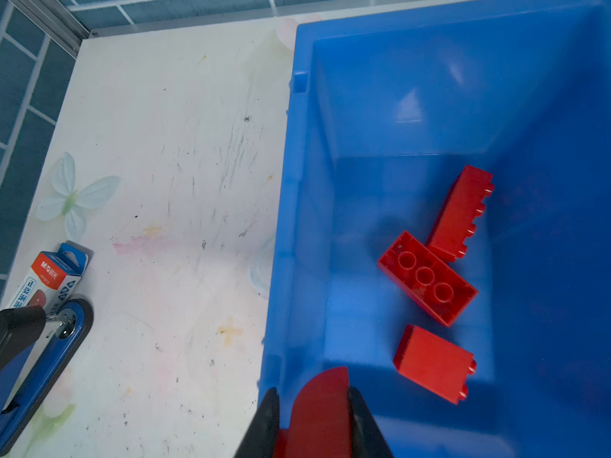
[request] i need the depth for the surface at [255, 142]
A) 888 mm
B) 276 mm
C) 602 mm
D) 408 mm
[reply] B
[request] Determine the distance from the surface at [226, 323] to the surface at [502, 52].
A) 521 mm
B) 261 mm
[reply] B
[request] Relative to the camera, is the surface at [178, 351] nearer than the surface at [502, 52]?
A) No
B) Yes
[reply] A
